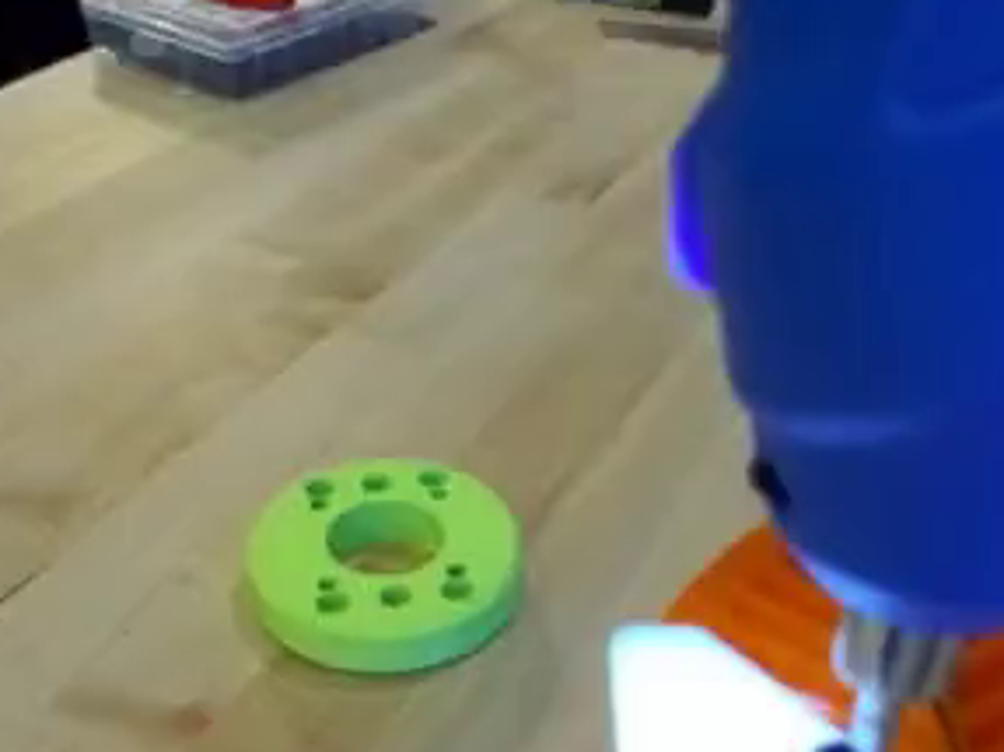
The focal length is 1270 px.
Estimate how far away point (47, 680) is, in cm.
38.7
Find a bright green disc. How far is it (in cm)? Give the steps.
Position in the image: (379, 554)
Edges: (250, 564), (519, 564)
Span in pixels = 519 - 250 = 269 px
Real span: about 8.6 cm
Distance from the camera = focal length * real span / span in pixels = 1270 * 8.6 / 269 = 40.6 cm
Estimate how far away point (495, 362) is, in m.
0.542
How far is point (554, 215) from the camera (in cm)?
65.8
